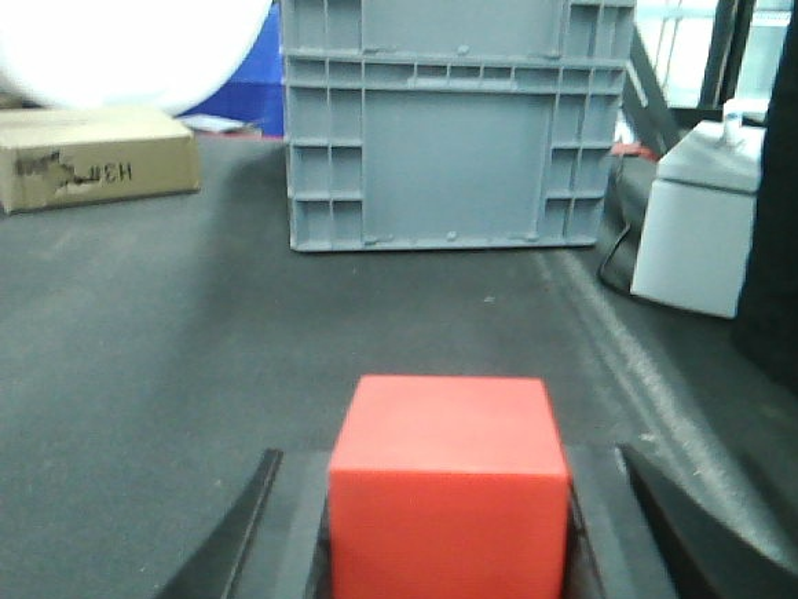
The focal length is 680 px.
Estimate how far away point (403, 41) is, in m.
0.729
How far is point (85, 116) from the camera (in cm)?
103.3
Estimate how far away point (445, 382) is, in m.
0.118
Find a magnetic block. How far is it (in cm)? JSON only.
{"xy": [450, 471], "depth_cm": 9.0}
